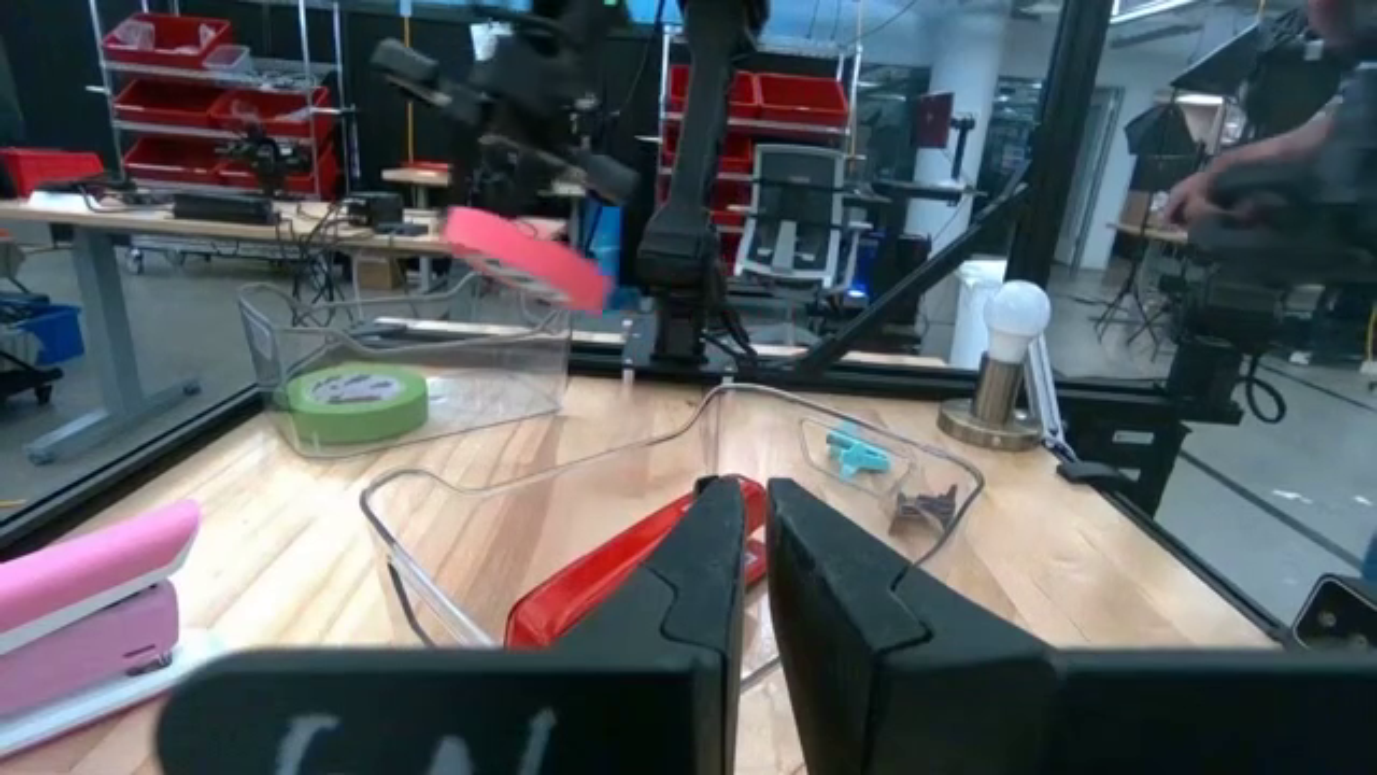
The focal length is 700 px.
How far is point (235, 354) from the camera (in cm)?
313.1
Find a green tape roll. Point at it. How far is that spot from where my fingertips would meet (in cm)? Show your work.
Where the fingertips would meet: pixel (759, 516), depth ≈ 11.0 cm
Green tape roll: pixel (356, 401), depth ≈ 54.8 cm
Ahead = object depth - fingertip depth = 54.8 - 11.0 = 43.8 cm
Right of the fingertips ≈ -27.8 cm
Down from the fingertips ≈ -1.3 cm
Distance = sqrt(ahead^2 + right^2 + down^2) = sqrt(43.8^2 + (-27.8)^2 + (-1.3)^2) = 51.9 cm
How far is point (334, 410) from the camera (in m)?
0.53
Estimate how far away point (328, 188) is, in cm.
430.0
